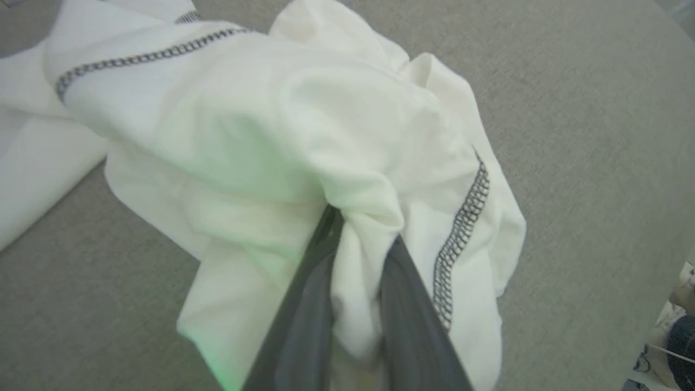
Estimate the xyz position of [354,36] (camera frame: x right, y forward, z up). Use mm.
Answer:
(6, 145, 82)

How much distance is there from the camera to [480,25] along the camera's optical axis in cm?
18.6

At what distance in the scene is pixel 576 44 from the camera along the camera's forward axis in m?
0.198

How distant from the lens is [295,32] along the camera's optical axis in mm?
140

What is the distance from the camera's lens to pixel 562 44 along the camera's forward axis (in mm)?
195

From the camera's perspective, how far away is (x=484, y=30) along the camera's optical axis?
18.5 centimetres

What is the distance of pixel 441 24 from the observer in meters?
0.183

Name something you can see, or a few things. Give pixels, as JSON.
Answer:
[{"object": "garment", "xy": [271, 136]}]

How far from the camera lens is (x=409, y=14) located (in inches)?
7.01

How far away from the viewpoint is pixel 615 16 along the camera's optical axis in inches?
8.75
